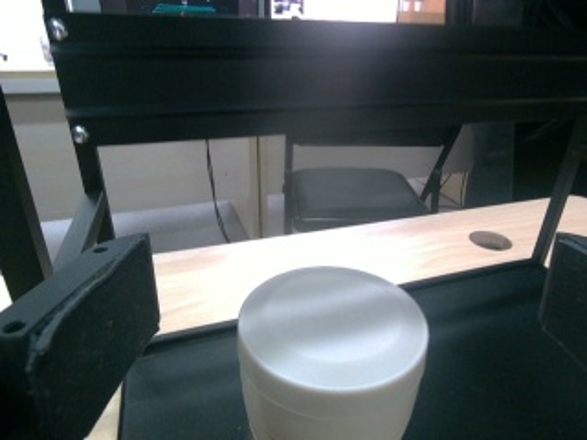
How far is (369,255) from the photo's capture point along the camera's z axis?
48.8cm

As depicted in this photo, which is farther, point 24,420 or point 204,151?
point 204,151

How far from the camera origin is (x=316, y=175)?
143.8 cm

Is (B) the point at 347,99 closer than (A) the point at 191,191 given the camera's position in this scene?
Yes

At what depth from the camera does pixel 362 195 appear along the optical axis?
125.9 centimetres

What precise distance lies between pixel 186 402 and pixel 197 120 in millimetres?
206

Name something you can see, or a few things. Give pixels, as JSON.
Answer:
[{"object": "jar", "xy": [332, 330]}]

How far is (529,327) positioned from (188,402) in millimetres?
302

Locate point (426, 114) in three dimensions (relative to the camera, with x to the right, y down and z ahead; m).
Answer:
(0.099, -0.078, 0.292)

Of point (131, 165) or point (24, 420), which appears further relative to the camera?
point (131, 165)

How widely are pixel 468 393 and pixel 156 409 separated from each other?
231 millimetres

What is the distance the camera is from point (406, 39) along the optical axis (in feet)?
0.86

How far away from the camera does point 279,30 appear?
236 millimetres

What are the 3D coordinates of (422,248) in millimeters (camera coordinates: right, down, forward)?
(166, 37, 505)

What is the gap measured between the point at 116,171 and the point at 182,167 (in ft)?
0.81

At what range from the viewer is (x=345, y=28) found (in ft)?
0.81

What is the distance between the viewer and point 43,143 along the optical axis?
4.788 ft

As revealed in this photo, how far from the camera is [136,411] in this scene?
0.957 feet
